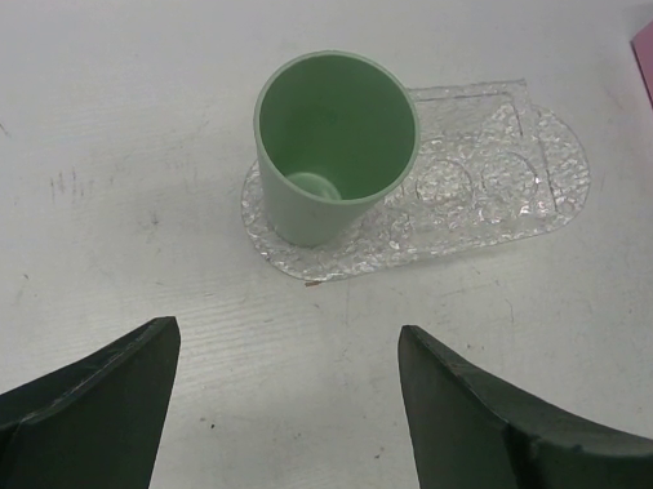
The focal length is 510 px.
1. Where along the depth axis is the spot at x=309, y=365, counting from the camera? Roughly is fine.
361 mm
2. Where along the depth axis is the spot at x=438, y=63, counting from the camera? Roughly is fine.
445 mm
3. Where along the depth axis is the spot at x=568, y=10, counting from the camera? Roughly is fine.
485 mm
